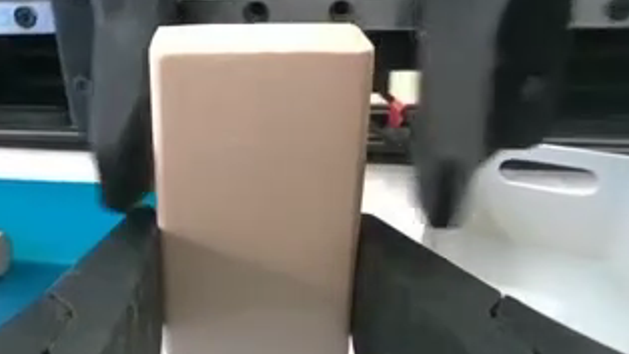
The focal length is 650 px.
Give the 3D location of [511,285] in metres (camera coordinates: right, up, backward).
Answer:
(0.120, -0.067, -0.443)

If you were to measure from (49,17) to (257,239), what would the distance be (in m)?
0.091

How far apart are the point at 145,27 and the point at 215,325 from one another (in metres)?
0.059

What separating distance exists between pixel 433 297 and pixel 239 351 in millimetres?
39

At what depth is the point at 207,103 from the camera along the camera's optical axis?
0.089 meters

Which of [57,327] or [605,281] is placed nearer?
[57,327]

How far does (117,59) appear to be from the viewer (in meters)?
0.116

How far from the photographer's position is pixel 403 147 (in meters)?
0.556

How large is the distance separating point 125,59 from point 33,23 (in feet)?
0.172

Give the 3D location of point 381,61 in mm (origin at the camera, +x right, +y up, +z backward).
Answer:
(16, 29, -163)

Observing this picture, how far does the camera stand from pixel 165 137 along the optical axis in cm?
9.1

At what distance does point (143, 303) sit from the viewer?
7.9cm

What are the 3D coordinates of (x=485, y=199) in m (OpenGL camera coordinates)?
(0.111, -0.013, -0.463)

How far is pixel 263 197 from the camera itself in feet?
0.315

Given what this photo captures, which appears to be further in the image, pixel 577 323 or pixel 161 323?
pixel 577 323

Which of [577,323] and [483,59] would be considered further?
[577,323]

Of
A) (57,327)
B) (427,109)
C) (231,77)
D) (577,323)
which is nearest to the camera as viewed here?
(57,327)

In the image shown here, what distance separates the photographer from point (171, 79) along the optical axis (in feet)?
0.286

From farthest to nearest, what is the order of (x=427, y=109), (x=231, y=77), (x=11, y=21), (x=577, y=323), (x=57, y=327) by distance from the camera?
1. (x=577, y=323)
2. (x=11, y=21)
3. (x=427, y=109)
4. (x=231, y=77)
5. (x=57, y=327)

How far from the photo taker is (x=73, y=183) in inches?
16.30

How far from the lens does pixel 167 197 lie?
95 millimetres

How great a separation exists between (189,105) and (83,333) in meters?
0.037

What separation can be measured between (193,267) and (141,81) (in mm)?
36
